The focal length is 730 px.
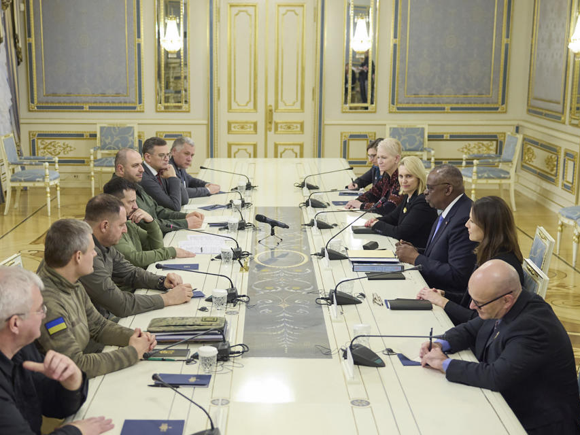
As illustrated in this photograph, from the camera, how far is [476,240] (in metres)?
3.39

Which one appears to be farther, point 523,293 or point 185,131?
point 185,131

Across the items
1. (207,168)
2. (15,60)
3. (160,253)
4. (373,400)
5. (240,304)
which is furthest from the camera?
(15,60)

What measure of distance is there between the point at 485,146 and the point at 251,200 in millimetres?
4912

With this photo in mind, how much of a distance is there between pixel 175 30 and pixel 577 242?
5.48 m

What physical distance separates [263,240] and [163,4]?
222 inches

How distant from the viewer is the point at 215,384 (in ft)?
8.31

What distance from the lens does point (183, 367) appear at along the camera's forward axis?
2.67 metres

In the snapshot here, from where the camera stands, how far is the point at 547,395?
2.60 m

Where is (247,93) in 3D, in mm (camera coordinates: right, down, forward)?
(-558, -1617, 9546)

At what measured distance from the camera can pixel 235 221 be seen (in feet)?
15.5

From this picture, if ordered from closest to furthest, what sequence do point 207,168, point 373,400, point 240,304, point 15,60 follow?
point 373,400, point 240,304, point 207,168, point 15,60

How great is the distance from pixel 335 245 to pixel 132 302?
4.59ft

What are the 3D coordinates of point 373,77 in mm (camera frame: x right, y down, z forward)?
(1085, -1813, 9510)

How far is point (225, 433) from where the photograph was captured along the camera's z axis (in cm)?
222

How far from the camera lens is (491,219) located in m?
3.27

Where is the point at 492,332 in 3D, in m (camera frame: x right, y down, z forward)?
(0.78, 0.44, 2.81)

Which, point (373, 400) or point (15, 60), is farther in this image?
point (15, 60)

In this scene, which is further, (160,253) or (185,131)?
(185,131)

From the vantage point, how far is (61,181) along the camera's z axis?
31.8 ft

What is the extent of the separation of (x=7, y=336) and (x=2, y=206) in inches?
268

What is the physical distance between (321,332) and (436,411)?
2.47 ft

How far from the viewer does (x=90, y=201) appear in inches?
133
